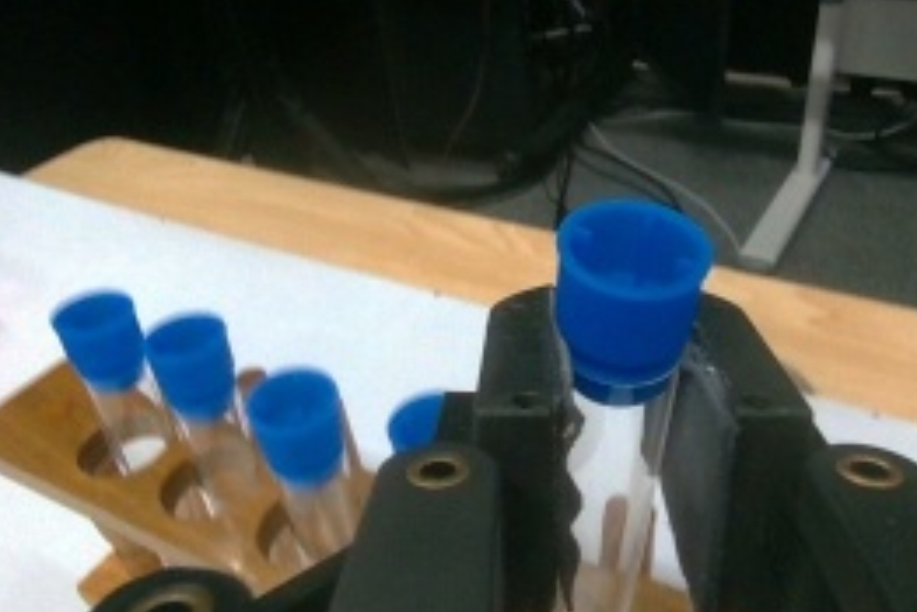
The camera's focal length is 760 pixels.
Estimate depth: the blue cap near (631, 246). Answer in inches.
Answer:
about 2.8 inches
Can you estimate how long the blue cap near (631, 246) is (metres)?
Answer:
about 0.019 metres
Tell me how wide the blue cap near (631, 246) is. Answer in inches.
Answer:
about 0.5 inches
